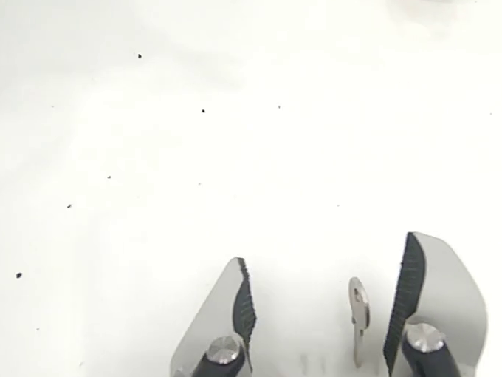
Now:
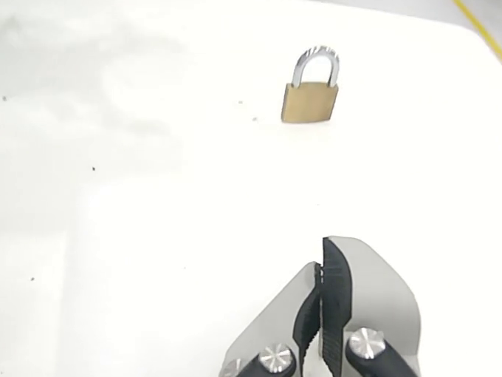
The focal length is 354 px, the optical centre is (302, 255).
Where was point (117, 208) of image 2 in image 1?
[169, 114]
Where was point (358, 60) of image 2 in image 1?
out of view
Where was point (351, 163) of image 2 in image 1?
[484, 59]
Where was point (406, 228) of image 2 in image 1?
out of view
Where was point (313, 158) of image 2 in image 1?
[431, 49]
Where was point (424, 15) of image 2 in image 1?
out of view
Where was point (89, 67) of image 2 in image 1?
out of view
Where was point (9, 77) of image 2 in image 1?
out of view
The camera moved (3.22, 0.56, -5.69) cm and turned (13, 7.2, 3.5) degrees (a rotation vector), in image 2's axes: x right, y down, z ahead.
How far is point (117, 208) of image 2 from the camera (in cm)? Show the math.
In image 1: (169, 114)
Lens distortion: small
With the camera's turn undone = (169, 114) rotated by (-13, -7.2, -3.5) degrees = (119, 205)
Disparity in y = 205 - 208 = -3 px, too small to triangulate
Estimated depth ≈ 22.6 cm
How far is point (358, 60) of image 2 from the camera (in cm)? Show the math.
In image 1: out of view, so can't triangulate
Estimated depth ≈ 37.6 cm
